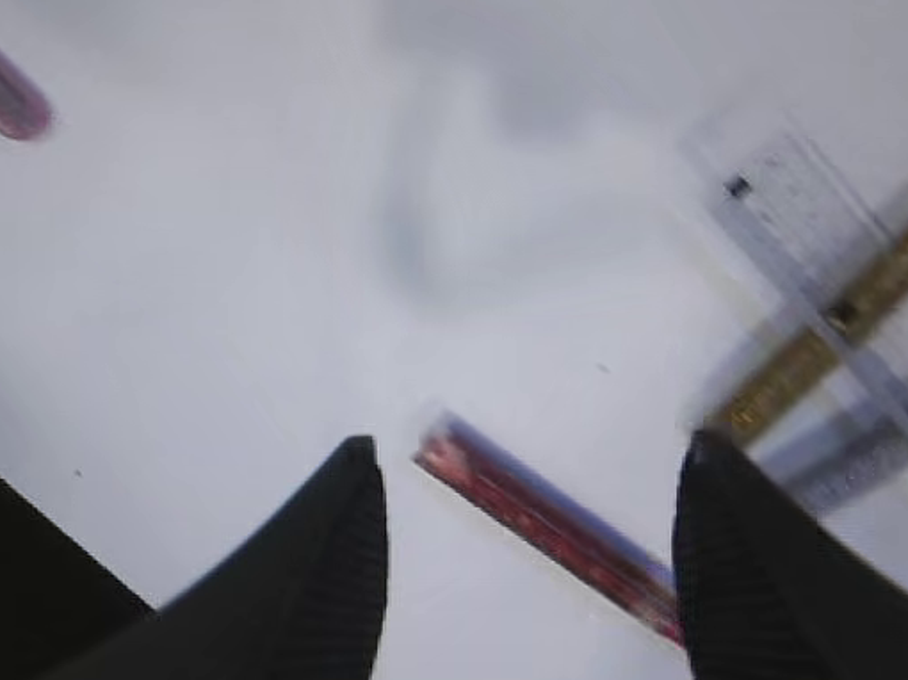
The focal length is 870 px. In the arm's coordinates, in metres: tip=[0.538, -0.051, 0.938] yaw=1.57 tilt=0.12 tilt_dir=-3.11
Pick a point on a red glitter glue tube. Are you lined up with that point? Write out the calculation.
Red glitter glue tube: pixel (499, 485)
Where the gripper would land: (520, 212)
Offset right in the image ~ -0.006 m
Offset up in the image ~ -0.083 m
Image right, in the arm's axes = (cos(yaw), sin(yaw)) = (cos(1.57), sin(1.57)) = (0.001, 1.000)
Image up, in the arm's axes = (-sin(yaw), cos(yaw)) = (-1.000, 0.001)
Move = offset right * image right + offset up * image up = -0.006 * (0.001, 1.000) + (-0.083) * (-1.000, 0.001) = (0.083, -0.006) m
Goal = tip + move = (0.538, -0.051) + (0.083, -0.006) = (0.621, -0.057) m
Distance to move = sqrt(0.083**2 + (-0.006)**2) = 0.083 m
Lined up (within 0.02 m)? 0.083 >= 0.02, so no
